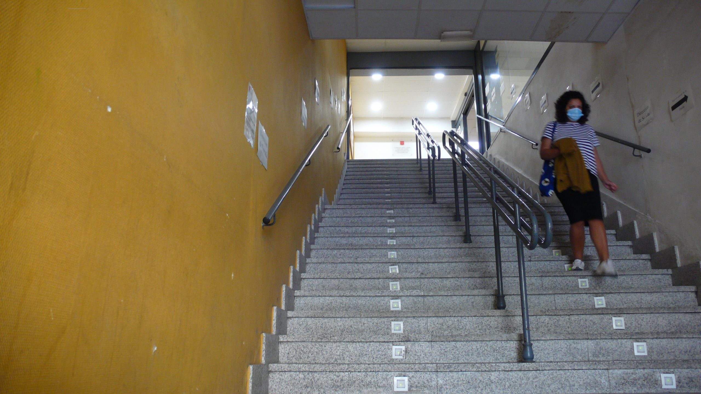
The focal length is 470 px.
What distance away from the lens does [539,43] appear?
5.61 m

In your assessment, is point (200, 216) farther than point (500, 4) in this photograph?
No

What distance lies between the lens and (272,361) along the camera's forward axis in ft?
7.76

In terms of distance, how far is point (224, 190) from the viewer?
1.90 metres

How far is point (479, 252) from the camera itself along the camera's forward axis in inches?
138

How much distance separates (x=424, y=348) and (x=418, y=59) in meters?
7.92

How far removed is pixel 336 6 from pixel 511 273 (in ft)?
8.48

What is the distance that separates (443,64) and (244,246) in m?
8.17

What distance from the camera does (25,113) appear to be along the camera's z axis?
838mm

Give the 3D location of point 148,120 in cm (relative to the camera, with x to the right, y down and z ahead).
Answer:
(-55, -21, 128)

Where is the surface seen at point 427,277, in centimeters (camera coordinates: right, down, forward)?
(52, 54, 316)

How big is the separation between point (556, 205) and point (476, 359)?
9.34ft

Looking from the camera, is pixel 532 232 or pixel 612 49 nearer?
pixel 532 232

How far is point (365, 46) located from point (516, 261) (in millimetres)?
7016

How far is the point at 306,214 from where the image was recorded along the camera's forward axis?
3.85 m

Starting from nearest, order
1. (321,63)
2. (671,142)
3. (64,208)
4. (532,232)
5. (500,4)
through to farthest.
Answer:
(64,208)
(532,232)
(671,142)
(500,4)
(321,63)

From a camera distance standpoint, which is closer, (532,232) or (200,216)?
(200,216)

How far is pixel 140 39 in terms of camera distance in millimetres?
1248

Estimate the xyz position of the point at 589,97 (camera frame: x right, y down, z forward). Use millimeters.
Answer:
(2246, -934, 4406)

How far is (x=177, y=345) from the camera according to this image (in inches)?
55.0

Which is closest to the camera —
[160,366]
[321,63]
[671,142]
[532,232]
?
[160,366]

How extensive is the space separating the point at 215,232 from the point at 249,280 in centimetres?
46

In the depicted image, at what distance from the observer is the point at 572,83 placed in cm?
467
